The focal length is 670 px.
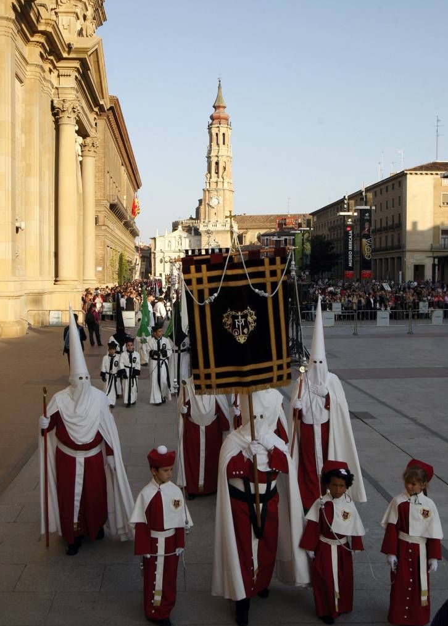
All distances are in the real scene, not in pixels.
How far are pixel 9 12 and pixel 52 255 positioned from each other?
13.0 m

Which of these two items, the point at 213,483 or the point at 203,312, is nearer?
the point at 203,312

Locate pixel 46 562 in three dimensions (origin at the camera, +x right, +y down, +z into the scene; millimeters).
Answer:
(-1587, 2230, 5949)

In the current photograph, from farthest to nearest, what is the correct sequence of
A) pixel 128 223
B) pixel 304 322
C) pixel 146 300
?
1. pixel 128 223
2. pixel 304 322
3. pixel 146 300

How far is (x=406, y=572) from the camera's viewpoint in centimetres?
483

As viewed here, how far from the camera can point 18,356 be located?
63.6ft

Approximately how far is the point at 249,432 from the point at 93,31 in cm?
4924

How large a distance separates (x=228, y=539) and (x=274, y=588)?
952 mm

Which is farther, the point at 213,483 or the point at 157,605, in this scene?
the point at 213,483

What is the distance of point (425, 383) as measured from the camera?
52.3 feet

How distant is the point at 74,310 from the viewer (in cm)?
3228

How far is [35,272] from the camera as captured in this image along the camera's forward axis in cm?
2890

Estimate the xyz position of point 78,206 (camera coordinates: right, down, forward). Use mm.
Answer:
(-8905, -6538, 41117)

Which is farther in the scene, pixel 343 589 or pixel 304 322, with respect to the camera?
pixel 304 322

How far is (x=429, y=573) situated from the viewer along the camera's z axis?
5304 millimetres

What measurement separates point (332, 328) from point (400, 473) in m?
24.1

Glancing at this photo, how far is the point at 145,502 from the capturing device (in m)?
4.96

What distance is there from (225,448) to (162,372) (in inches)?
331

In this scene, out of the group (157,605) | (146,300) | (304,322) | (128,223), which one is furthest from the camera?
(128,223)

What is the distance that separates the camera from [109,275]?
5759 cm

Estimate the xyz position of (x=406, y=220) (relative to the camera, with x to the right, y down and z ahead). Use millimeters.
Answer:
(21617, -10929, 79660)

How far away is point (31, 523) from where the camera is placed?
22.3 feet

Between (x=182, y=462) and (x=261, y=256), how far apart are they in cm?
292
